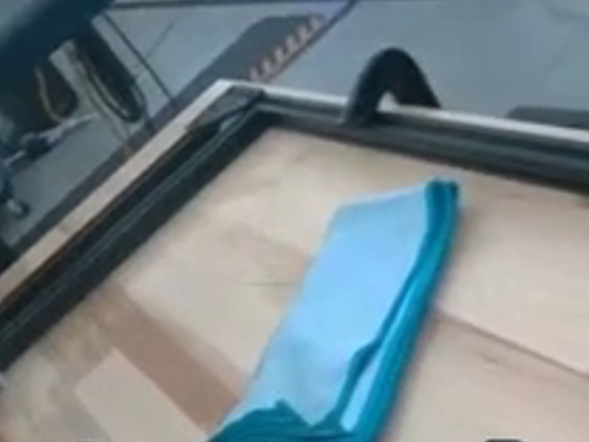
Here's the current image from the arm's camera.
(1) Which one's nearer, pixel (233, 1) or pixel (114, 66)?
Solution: pixel (114, 66)
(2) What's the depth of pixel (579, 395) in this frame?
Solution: 0.40 m
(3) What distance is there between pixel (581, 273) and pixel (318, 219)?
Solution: 0.22 m
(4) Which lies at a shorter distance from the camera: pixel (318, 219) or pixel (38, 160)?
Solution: pixel (318, 219)
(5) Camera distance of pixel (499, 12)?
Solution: 2.86 m
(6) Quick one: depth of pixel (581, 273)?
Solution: 0.46 m
